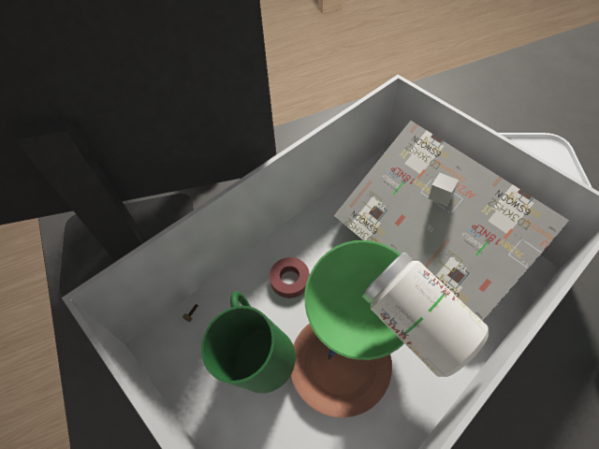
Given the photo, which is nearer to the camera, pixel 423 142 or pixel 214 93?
pixel 214 93

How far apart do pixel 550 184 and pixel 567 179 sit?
28mm

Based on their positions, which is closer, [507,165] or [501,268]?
[501,268]

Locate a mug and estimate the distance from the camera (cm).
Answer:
[247,349], 59.2 cm

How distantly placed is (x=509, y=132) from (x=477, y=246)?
396 mm

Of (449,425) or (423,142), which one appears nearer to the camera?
(449,425)

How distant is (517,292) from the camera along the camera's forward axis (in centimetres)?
64.3

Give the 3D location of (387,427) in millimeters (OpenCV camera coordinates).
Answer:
(117, 272, 541)

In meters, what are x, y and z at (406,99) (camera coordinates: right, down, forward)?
(0.188, -0.219, 0.708)

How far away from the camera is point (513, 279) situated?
22.06 inches

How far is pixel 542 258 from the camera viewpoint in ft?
2.217

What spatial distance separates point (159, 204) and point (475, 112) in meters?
0.692

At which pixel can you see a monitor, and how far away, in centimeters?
(88, 115), 49.7 centimeters

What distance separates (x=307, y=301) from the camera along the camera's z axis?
565 millimetres

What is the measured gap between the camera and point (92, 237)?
0.720 metres

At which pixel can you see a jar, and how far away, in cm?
[426,316], 44.5 cm

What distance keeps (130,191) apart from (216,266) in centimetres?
17.0

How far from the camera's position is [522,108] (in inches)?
35.18

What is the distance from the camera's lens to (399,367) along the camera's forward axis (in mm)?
585

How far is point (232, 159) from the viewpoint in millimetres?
609
